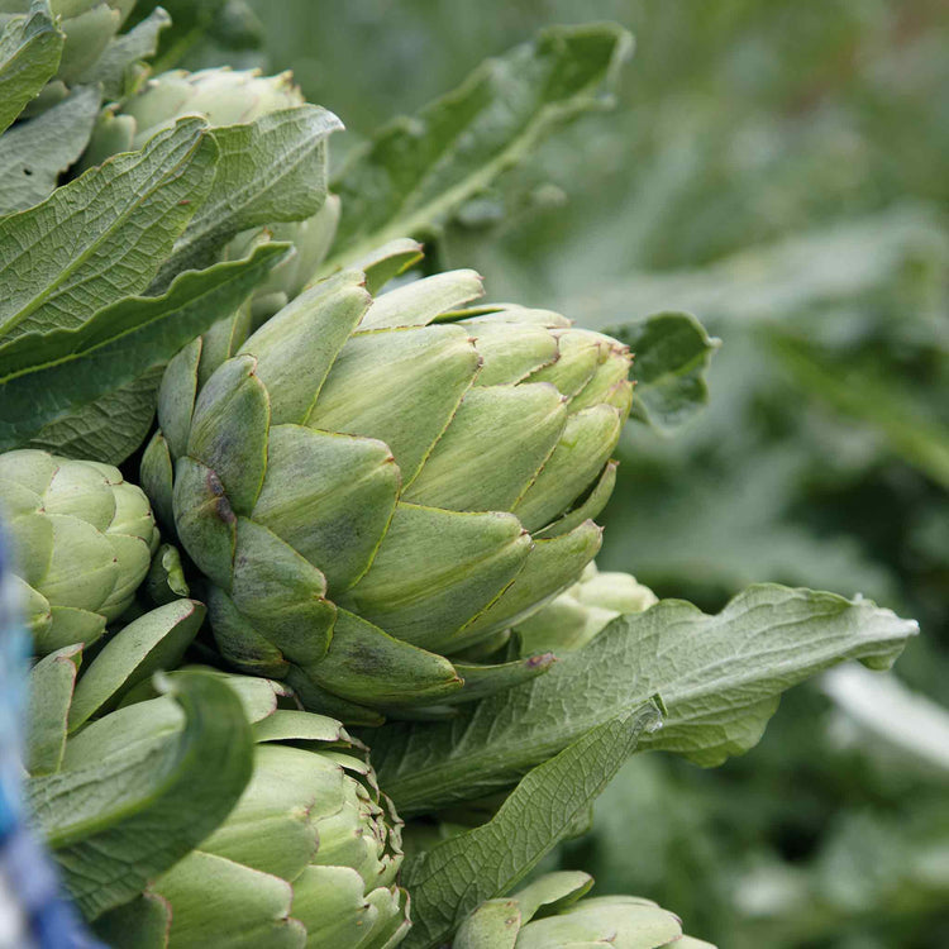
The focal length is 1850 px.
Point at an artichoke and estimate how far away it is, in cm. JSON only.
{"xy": [389, 486], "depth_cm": 38.7}
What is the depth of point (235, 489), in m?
0.394
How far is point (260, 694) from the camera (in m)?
0.389
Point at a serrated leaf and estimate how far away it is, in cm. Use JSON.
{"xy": [634, 671], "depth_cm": 44.9}
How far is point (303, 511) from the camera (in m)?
0.389
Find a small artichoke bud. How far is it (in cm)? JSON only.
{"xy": [583, 611], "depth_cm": 46.2}
